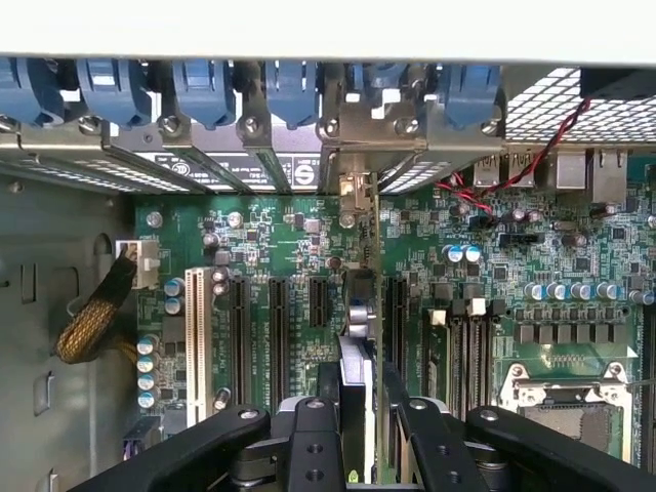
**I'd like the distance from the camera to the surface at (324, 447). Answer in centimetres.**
Its depth is about 8.4 cm.

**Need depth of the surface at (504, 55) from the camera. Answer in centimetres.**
Approximately 6.2 cm.

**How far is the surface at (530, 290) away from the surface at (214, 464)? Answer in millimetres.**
181 mm

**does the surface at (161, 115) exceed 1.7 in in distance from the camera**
yep

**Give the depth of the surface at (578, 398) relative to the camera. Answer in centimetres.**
Maybe 21.8 cm.

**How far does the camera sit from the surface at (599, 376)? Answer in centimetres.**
That's 22.0 cm.

